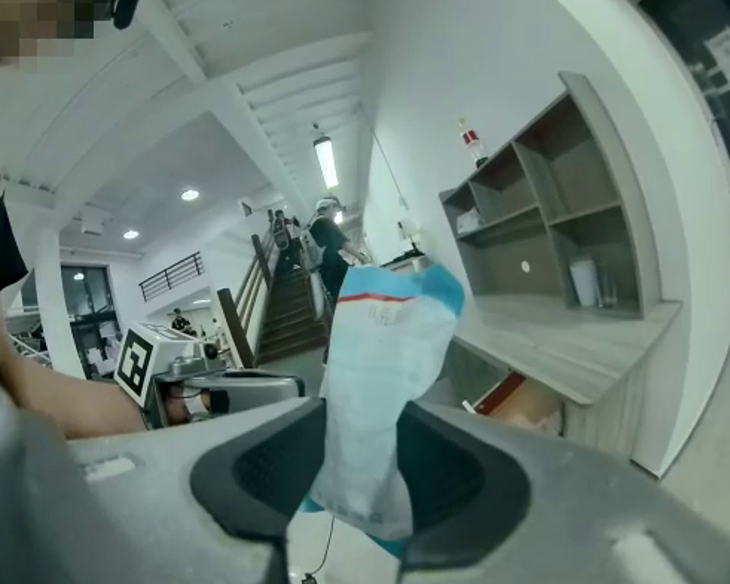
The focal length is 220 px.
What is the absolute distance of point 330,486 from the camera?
0.10 meters

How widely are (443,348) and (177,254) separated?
5.64 m

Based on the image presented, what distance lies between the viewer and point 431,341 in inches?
4.18

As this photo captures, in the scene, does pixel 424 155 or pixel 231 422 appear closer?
pixel 231 422

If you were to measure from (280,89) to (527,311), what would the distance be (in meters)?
2.57

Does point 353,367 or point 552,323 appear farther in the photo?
point 552,323

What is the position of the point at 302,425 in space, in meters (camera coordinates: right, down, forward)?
(-0.027, 0.059, 0.088)

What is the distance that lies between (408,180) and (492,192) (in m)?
1.15

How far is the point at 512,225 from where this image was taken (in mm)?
863

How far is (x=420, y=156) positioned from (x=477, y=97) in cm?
78.9

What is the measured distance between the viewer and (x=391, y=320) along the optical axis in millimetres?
111

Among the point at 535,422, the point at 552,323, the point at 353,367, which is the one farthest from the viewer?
the point at 552,323

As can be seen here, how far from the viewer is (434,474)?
0.252 feet

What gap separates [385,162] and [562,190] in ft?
6.66

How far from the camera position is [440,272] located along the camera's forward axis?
0.11 m

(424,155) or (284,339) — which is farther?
(284,339)

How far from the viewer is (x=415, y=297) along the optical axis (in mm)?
111

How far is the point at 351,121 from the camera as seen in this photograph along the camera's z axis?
239.9 centimetres

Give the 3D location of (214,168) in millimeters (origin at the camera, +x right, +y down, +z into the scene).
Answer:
(-2279, -1872, 2765)

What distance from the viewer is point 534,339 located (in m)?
0.52

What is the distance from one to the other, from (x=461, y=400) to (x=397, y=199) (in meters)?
2.00

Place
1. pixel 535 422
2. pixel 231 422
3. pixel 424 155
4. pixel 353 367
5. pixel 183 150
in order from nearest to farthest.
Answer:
pixel 231 422 → pixel 353 367 → pixel 535 422 → pixel 424 155 → pixel 183 150

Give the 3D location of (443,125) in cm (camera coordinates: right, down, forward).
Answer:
(42.9, -89.7, 101.2)
